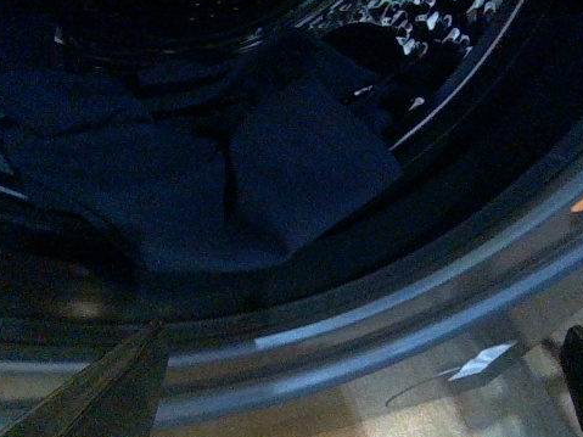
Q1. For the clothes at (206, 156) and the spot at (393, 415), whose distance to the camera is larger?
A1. The spot at (393, 415) lies farther out.

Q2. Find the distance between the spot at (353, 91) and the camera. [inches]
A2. Looks like 11.9 inches.

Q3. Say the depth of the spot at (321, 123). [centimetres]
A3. Somewhere near 27.4 centimetres.

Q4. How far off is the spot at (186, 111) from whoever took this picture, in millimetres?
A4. 317 millimetres.

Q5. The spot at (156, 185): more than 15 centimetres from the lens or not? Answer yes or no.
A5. Yes

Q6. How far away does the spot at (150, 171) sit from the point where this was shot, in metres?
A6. The depth is 0.272 metres.

